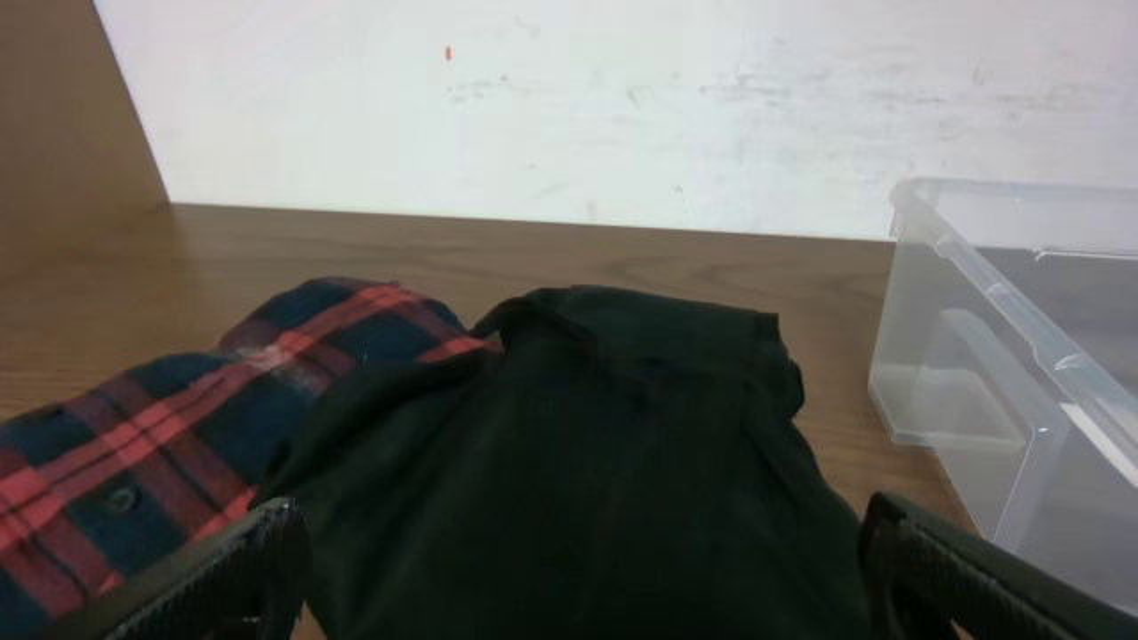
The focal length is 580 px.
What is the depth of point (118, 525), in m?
0.23
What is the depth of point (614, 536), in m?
0.24
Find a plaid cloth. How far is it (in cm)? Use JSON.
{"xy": [132, 463], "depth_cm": 25.4}
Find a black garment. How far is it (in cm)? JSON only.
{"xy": [555, 489], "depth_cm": 25.9}
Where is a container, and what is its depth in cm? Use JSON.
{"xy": [1005, 356], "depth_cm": 23.7}
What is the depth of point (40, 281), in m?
0.50
